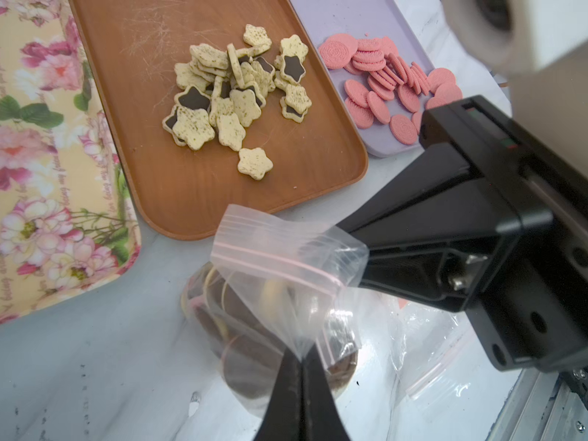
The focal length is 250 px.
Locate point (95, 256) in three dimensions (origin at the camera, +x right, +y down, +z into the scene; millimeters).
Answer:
(-128, 22, 166)

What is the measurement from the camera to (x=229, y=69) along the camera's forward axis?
208mm

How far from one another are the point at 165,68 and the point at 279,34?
0.14 m

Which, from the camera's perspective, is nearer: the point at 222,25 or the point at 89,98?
the point at 89,98

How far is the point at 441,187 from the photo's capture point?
0.297 ft

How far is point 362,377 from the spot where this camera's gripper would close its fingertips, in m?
0.14

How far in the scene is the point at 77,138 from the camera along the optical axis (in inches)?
7.21

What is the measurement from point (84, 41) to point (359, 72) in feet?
0.93

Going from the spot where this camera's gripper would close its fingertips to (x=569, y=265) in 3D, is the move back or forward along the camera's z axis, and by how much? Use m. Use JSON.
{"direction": "back", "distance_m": 0.023}

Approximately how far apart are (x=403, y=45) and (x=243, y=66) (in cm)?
30.7

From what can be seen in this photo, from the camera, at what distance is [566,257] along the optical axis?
0.239 ft

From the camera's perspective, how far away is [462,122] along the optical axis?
101mm

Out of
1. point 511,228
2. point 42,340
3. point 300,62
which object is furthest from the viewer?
point 300,62

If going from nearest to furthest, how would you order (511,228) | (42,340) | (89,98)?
(511,228) → (42,340) → (89,98)

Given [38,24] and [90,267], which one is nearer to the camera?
[90,267]

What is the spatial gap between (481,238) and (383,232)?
0.03m

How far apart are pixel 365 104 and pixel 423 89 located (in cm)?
11.0

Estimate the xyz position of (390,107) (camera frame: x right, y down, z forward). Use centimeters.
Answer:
(13.0, -14.2, 32.5)

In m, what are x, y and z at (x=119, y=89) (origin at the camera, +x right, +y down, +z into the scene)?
(-0.141, -0.099, 0.204)

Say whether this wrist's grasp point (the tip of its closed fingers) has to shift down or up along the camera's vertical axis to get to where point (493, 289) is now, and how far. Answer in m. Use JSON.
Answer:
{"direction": "up", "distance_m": 0.023}

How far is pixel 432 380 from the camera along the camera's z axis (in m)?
0.22

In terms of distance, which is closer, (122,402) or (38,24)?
(122,402)

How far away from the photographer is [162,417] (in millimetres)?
154

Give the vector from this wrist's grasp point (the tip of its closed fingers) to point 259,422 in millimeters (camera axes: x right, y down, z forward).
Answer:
(-27, 78, 73)

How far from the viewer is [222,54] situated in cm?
20.8

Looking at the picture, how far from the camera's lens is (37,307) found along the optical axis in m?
0.14

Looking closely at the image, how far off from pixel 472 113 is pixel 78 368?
0.789 feet
